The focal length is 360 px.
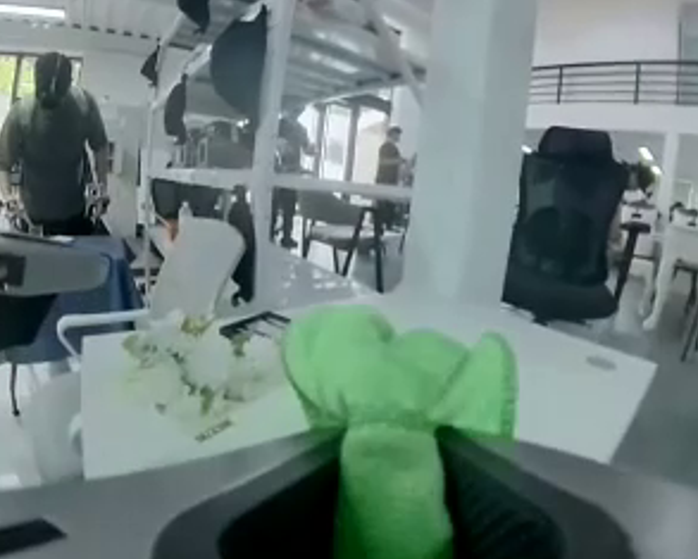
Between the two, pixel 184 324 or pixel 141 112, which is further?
pixel 141 112

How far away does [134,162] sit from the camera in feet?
13.56

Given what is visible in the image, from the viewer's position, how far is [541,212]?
4.830 feet

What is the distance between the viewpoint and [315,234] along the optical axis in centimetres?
206.1

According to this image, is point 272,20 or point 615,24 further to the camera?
point 615,24

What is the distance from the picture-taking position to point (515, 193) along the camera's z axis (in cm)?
96.9

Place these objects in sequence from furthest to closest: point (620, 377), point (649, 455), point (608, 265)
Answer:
point (608, 265), point (649, 455), point (620, 377)

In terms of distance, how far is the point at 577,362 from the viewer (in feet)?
1.82

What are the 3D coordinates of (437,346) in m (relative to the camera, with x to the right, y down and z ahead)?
(0.028, 0.022, 0.111)

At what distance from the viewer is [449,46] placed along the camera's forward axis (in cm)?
82.7

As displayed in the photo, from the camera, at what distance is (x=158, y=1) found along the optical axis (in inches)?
106.87

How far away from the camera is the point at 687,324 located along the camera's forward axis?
2.06 m

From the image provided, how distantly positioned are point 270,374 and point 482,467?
389 millimetres

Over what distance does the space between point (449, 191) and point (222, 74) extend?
61.2 centimetres

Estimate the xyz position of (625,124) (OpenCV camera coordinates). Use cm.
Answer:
(431.6, -242.9, 430.1)

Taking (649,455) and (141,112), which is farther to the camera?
(141,112)

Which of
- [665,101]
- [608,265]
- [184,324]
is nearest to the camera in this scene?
[184,324]

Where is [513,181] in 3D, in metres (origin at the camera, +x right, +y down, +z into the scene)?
(0.475, -0.283, 0.943)

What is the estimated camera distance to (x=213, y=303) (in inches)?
30.22

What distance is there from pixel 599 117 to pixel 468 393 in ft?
21.57

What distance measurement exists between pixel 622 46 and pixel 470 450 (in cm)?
692.2

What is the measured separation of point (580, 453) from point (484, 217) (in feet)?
2.24

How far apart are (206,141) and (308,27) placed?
0.86 metres
